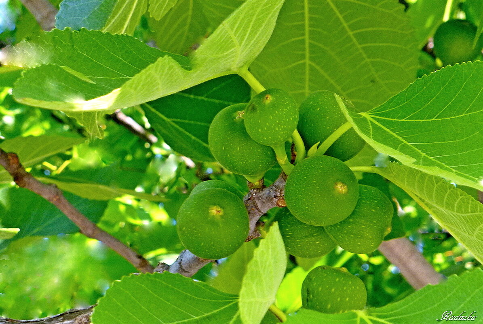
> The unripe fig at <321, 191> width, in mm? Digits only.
37
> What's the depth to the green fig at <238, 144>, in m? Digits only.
0.378
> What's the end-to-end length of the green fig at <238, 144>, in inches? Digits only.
1.6
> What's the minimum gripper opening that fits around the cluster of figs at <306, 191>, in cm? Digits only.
10.2
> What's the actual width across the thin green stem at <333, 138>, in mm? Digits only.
4
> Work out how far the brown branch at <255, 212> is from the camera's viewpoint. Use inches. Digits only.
16.0
